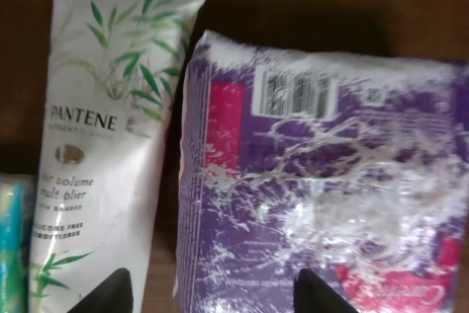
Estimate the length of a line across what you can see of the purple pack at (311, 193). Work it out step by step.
Physical size: about 12.6 cm
Opposite edges: (180, 178), (467, 212)
Size in the image = sqrt((467 - 180)^2 + (212 - 178)^2) = 289 px
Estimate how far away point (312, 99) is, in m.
0.125
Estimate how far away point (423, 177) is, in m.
0.129
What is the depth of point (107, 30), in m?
0.142
